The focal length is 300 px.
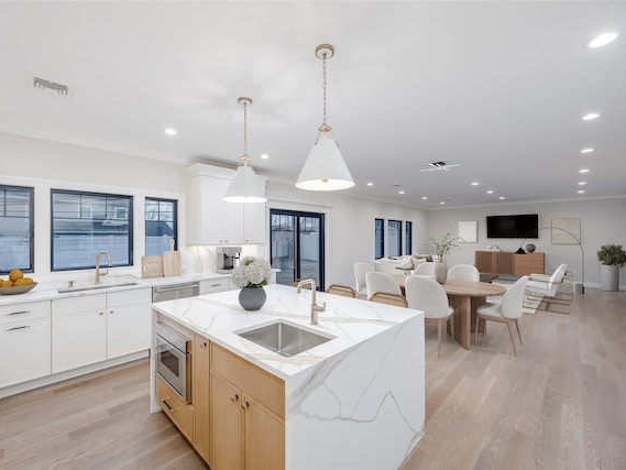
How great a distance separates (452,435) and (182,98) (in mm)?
3305

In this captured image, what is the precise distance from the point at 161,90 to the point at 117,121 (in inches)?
36.5

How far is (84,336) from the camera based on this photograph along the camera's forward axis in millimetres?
2903

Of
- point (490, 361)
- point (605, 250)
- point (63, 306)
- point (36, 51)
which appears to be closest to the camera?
point (36, 51)

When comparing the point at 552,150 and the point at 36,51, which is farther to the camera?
the point at 552,150

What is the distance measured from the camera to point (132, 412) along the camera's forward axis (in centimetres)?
236

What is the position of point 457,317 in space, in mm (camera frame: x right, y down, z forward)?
(1908, 1097, 3984)

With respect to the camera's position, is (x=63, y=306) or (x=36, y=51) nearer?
(x=36, y=51)

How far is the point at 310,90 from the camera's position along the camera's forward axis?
2303 mm

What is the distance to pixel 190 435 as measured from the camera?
6.27ft

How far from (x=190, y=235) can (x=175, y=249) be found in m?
0.28

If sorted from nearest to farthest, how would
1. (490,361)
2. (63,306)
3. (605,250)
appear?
1. (63,306)
2. (490,361)
3. (605,250)

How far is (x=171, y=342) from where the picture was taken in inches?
81.4

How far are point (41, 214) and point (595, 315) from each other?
8336 millimetres

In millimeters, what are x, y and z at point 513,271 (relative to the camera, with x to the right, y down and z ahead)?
(6182, 1124, 9326)

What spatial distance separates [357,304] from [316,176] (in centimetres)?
111

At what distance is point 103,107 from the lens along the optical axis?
99.5 inches

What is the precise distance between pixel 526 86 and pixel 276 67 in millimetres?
1860

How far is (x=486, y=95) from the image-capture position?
2400 millimetres

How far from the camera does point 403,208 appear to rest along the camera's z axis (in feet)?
31.6

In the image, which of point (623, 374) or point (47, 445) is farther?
point (623, 374)

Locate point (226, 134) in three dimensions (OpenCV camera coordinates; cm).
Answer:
(-98, -112, 328)

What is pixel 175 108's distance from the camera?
8.51 ft
